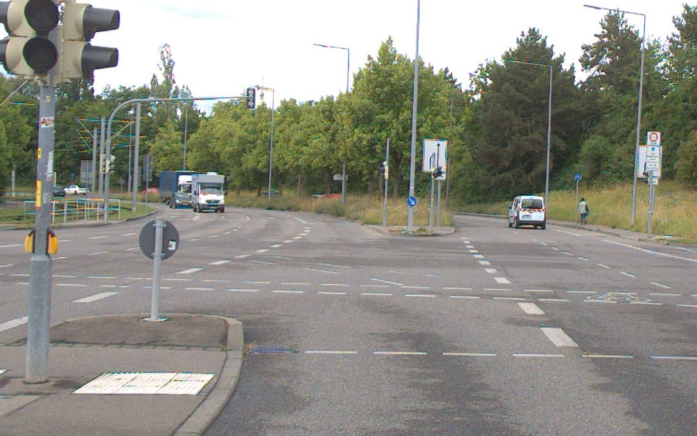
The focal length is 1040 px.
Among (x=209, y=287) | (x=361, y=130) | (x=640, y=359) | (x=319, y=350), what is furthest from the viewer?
(x=361, y=130)

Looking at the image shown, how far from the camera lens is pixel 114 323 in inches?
440

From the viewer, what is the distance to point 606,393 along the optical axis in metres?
8.00

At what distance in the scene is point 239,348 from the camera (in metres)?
10.3

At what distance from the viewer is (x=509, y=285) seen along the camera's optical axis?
18422mm

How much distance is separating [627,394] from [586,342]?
9.30 ft

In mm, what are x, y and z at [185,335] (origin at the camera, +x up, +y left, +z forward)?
(-1114, 1614, 10645)

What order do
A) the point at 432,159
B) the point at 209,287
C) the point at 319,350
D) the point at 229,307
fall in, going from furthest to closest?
the point at 432,159 > the point at 209,287 > the point at 229,307 > the point at 319,350

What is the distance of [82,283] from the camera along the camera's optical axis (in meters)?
17.9

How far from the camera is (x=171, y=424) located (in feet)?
22.7

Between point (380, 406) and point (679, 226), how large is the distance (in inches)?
1622

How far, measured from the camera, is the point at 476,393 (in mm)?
8099

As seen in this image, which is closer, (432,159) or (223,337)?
(223,337)

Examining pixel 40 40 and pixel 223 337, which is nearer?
pixel 40 40

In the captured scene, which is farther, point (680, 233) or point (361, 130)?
point (361, 130)

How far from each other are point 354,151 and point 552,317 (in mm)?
52900

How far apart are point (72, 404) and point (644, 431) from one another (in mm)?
3930

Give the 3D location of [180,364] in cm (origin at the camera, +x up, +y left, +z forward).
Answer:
(-120, 144, 919)

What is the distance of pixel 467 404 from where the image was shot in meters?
7.65

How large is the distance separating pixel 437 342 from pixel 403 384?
246cm

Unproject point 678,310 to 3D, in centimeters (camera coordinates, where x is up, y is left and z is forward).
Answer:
(-124, -460, 1417)

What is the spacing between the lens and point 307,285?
17890 mm

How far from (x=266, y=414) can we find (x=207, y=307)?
6686mm
